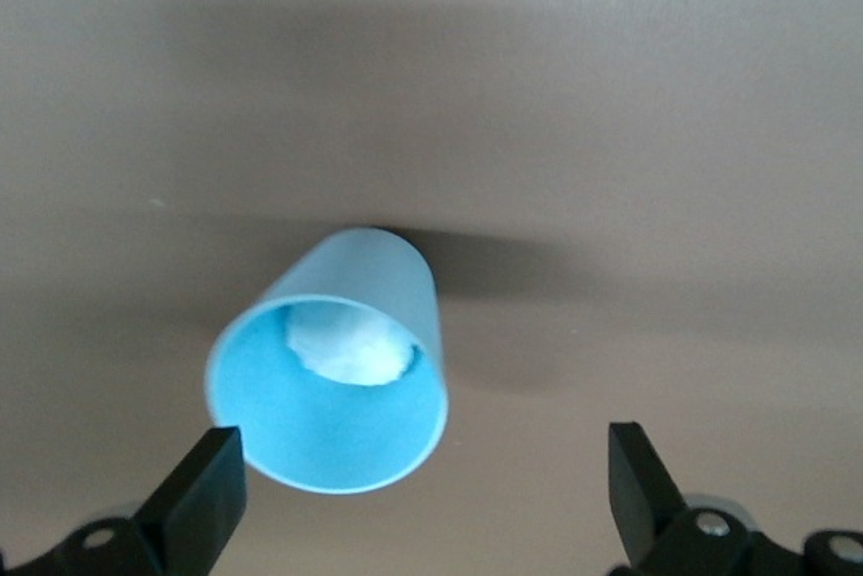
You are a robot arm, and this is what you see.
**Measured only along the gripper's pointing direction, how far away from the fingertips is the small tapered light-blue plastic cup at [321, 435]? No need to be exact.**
0.07 meters.

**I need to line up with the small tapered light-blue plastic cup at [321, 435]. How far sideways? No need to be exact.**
Left by 0.04 meters.

